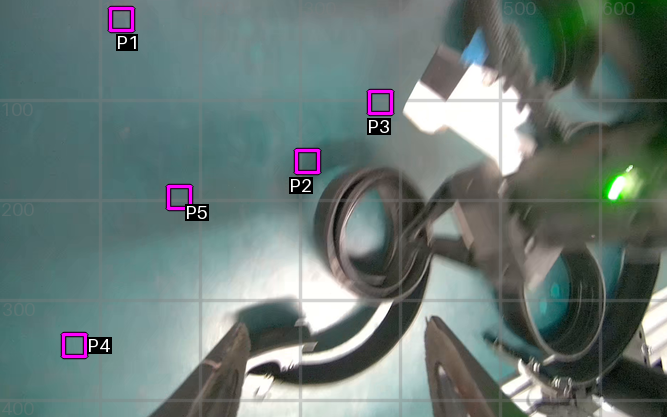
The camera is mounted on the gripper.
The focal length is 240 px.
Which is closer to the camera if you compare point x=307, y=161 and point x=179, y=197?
Point x=179, y=197.
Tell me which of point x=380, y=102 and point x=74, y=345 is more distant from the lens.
Point x=380, y=102.
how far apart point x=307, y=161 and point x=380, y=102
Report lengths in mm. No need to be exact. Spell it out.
One hundred millimetres.
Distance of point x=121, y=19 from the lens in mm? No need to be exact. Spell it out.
One hundred eighty-five millimetres.
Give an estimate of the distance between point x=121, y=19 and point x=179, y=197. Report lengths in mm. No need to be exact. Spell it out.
One hundred thirty-nine millimetres.
